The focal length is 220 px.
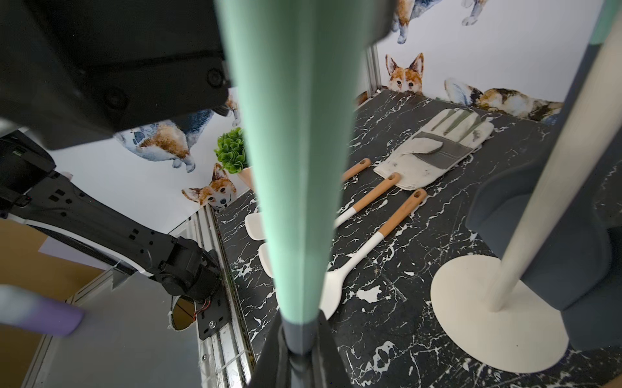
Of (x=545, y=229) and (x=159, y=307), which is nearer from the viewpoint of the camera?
(x=545, y=229)

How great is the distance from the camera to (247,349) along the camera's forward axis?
0.395 meters

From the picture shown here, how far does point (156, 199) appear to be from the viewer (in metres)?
0.688

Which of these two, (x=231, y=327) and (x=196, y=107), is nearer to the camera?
(x=196, y=107)

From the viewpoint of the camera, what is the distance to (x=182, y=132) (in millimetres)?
627

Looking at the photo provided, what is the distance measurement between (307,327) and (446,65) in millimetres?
719

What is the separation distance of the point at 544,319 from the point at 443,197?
8.39 inches

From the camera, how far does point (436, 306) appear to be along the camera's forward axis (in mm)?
319

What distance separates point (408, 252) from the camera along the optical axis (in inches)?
15.23

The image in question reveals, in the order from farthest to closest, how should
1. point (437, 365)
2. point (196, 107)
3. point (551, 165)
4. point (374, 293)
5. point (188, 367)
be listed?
point (188, 367) > point (374, 293) > point (437, 365) > point (551, 165) > point (196, 107)

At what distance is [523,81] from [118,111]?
0.673 m

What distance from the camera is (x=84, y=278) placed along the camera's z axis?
70.7 centimetres

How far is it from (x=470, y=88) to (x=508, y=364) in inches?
21.92

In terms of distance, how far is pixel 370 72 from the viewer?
0.770 metres

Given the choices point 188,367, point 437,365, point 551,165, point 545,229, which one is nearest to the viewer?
point 551,165

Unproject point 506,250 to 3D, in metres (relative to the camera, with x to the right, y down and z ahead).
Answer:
(0.197, 0.048, 0.209)

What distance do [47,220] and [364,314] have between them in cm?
46.5

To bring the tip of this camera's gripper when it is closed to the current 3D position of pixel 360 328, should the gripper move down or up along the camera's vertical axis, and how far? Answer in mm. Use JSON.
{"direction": "down", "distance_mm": 143}

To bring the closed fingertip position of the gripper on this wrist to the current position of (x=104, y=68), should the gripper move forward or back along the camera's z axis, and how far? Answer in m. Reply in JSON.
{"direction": "back", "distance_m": 0.021}

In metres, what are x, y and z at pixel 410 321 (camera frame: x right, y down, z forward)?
(0.162, 0.174, 0.324)

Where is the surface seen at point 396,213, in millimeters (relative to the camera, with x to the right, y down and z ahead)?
(187, 32, 429)

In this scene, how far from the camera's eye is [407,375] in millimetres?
288

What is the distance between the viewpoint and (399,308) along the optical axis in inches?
13.37

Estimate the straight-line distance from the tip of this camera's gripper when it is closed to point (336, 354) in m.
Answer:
0.029

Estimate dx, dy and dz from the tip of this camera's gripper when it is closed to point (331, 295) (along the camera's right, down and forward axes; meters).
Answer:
(0.051, 0.110, 0.284)

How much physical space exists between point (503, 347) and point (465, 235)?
15.2 cm

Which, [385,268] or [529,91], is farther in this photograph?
[529,91]
